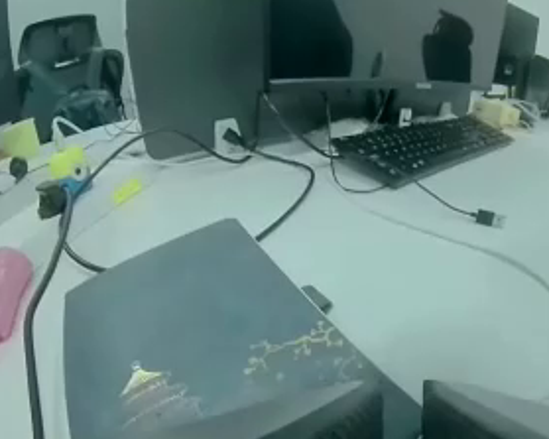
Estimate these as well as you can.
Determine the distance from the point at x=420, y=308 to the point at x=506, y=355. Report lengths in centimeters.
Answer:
I'd say 6.6 cm.
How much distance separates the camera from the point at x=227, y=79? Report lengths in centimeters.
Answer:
It's 46.3 cm away.
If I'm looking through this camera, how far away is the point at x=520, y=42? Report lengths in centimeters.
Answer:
93.5 cm from the camera.
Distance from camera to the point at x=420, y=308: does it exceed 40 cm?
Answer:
nope
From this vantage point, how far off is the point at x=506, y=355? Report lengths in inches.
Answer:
I'd say 5.1 in.
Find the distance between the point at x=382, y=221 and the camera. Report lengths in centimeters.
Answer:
That's 28.2 cm.
